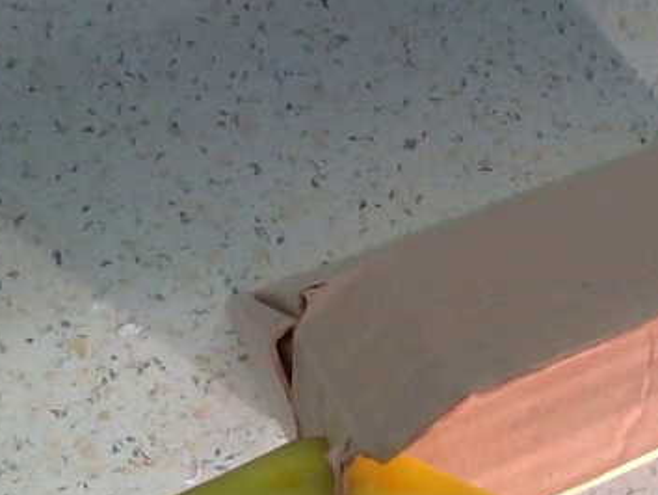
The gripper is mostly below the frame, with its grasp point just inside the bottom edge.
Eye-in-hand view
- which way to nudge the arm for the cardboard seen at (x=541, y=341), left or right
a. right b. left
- a
